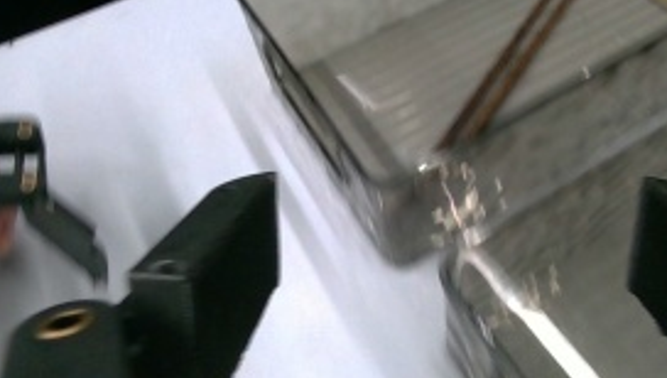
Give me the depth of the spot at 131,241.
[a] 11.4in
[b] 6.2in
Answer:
a
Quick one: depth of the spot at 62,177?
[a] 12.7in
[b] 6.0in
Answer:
a
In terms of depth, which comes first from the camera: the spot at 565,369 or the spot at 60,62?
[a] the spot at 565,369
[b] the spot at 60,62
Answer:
a
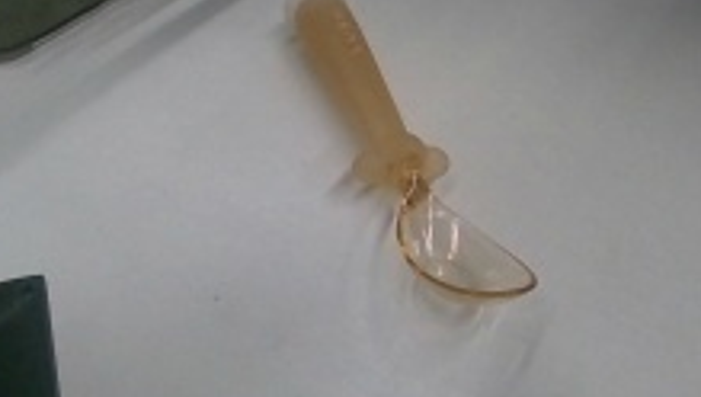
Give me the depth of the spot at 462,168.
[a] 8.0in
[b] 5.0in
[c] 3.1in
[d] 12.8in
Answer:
a
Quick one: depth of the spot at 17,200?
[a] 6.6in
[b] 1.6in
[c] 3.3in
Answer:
a
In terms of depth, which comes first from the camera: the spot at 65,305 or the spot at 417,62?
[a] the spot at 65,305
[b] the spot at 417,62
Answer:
a
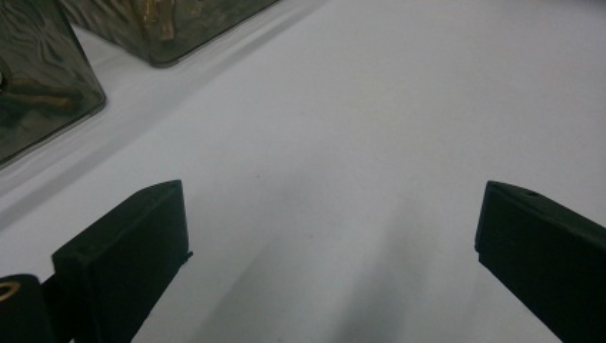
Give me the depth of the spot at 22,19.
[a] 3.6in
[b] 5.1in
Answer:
b
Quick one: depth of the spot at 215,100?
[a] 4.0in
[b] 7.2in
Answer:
b
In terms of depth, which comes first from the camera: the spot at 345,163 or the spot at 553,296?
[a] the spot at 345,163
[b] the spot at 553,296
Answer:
b
